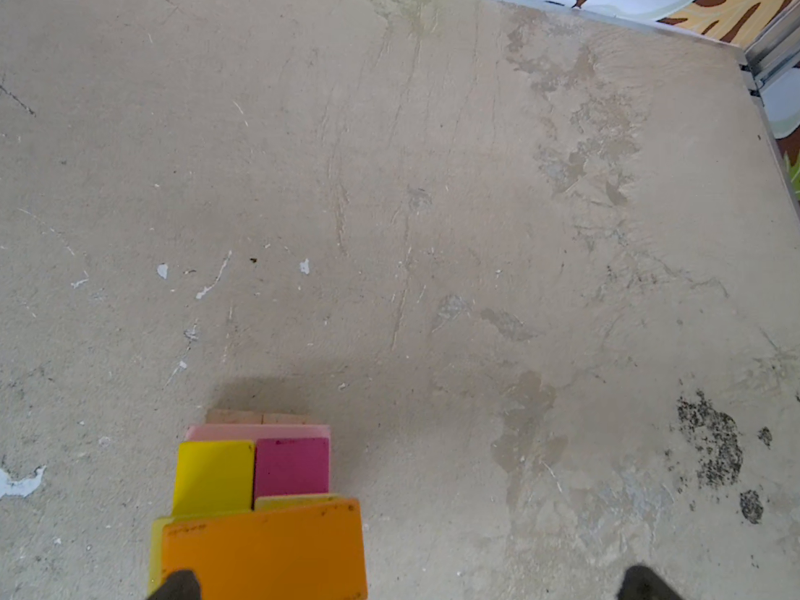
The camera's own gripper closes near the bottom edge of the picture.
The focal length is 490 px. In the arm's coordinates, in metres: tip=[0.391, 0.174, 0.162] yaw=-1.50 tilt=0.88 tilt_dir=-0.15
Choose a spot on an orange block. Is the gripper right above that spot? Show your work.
Orange block: pixel (277, 565)
Where the gripper would land: (348, 573)
Gap right in the image ≈ -0.022 m
Gap up in the image ≈ 0.003 m
Image right, in the arm's axes = (cos(yaw), sin(yaw)) = (cos(-1.50), sin(-1.50)) = (0.071, -0.997)
Image up, in the arm's axes = (-sin(yaw), cos(yaw)) = (0.997, 0.071)
Move = gap right × image right + gap up × image up = -0.022 × (0.071, -0.997) + 0.003 × (0.997, 0.071) = (0.001, 0.022) m
New position = tip + move = (0.391, 0.174) + (0.001, 0.022) = (0.392, 0.196) m
Distance to move = √(0.001² + 0.022²) = 0.022 m
Lined up (within 0.02 m)? 0.022 ≥ 0.02, so no
